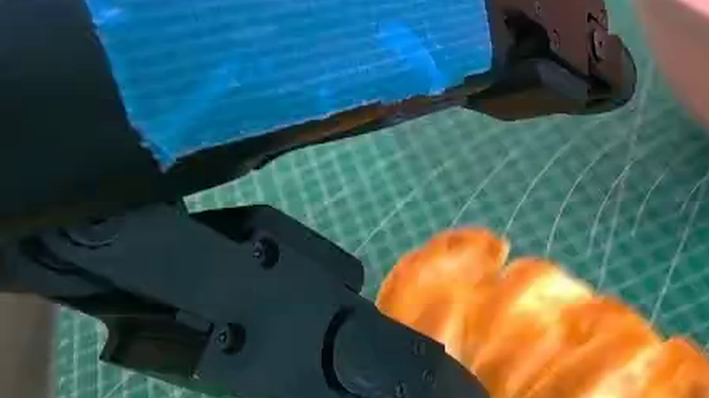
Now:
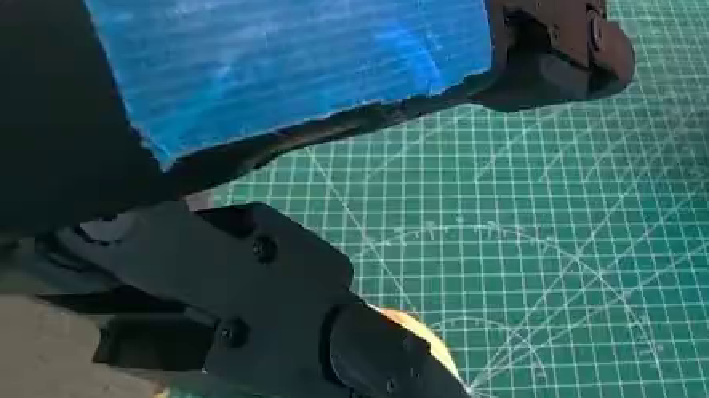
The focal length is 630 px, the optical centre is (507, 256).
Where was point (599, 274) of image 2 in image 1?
hidden
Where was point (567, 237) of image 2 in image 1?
hidden
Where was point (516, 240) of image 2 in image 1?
hidden
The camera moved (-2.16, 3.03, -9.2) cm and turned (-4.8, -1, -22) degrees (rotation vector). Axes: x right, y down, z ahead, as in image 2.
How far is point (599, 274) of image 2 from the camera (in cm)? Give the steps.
In image 1: hidden, so can't triangulate
Estimated depth ≈ 30.1 cm
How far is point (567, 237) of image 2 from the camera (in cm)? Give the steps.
In image 1: hidden, so can't triangulate
Estimated depth ≈ 31.1 cm
